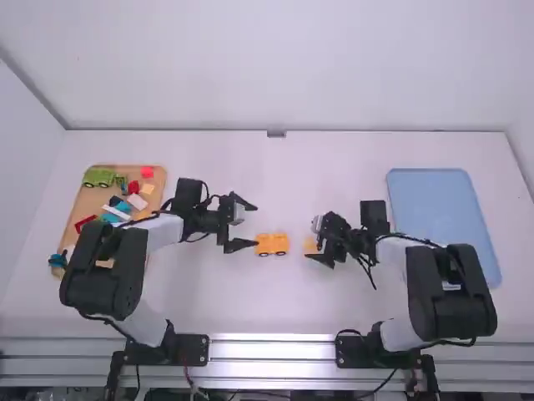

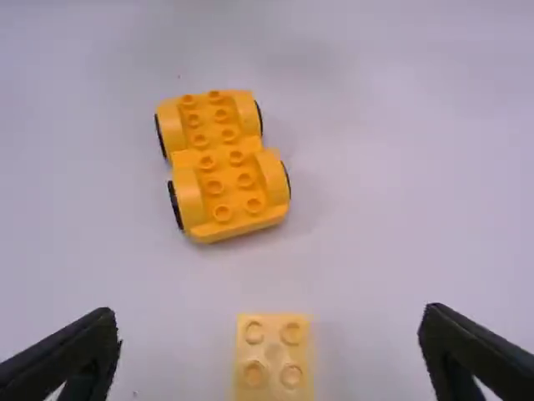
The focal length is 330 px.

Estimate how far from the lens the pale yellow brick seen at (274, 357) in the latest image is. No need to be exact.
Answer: about 14 cm
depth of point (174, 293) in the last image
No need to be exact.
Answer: about 16 cm
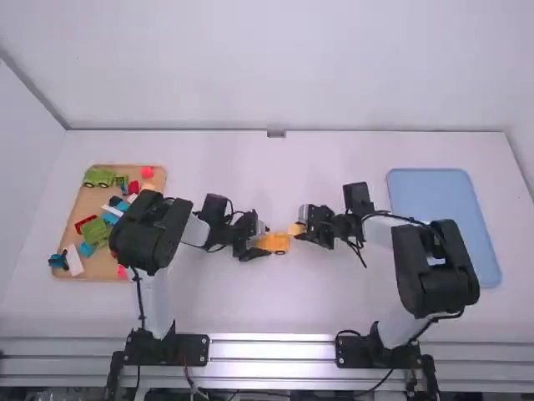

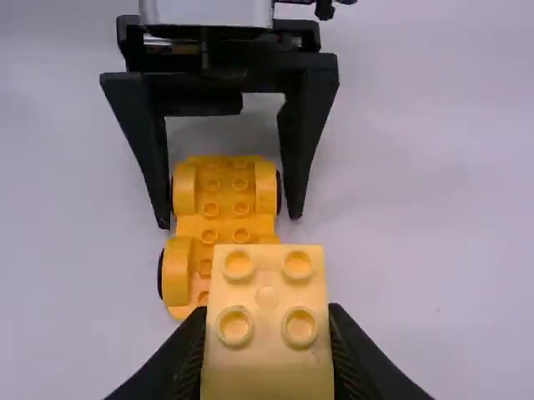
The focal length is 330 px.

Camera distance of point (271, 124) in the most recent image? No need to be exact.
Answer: about 25 cm
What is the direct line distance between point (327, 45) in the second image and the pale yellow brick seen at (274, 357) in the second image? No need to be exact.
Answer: about 25 cm
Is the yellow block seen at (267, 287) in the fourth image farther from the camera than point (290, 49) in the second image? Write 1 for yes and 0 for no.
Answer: 0
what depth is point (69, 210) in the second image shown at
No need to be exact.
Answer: about 18 cm
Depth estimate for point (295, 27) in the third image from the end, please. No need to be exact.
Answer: about 29 cm
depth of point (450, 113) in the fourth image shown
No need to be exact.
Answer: about 27 cm
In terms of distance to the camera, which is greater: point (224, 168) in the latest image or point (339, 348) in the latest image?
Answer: point (224, 168) in the latest image
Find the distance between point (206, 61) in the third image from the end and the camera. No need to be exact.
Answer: about 25 cm
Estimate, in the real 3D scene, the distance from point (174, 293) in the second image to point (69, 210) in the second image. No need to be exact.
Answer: about 8 cm
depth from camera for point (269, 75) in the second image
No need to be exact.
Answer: about 25 cm
